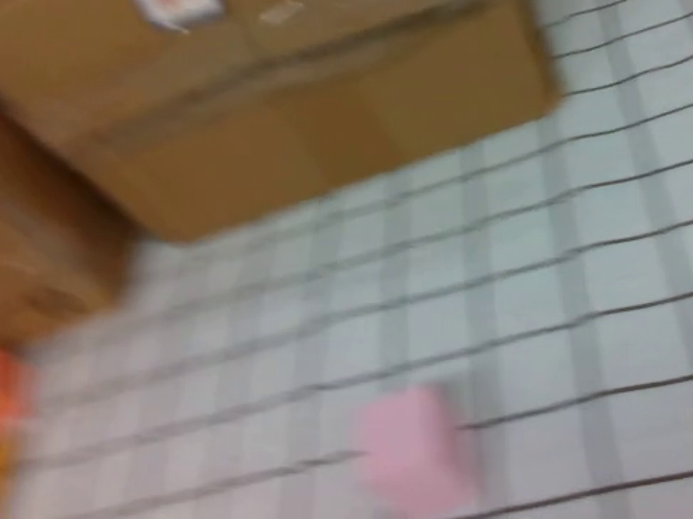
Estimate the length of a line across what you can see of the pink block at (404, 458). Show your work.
Physical span ≈ 4.3 cm
Edge pixels: (362, 473), (457, 441)
Apparent span = sqrt((457 - 362)^2 + (473 - 441)^2) = 100 px
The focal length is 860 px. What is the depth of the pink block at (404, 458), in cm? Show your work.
Depth = focal length * physical span / apparent span = 860 * 4.3 / 100 = 37.0 cm
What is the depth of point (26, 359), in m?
0.554
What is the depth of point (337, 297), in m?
0.471
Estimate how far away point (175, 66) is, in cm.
44.9
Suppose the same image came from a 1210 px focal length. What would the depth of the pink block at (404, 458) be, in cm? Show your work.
Depth = focal length * physical span / apparent span = 1210 * 4.3 / 100 = 52.0 cm
